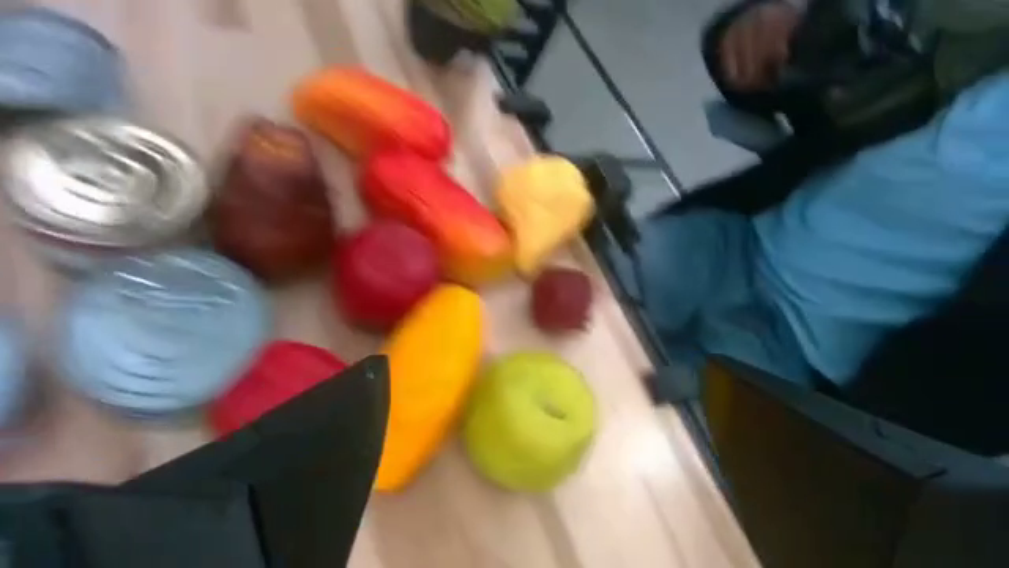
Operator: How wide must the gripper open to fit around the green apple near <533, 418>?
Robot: 67 millimetres.
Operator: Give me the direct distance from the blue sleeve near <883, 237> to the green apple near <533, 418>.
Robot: 566 millimetres.
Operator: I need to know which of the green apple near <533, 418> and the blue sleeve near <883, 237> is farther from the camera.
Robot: The blue sleeve.
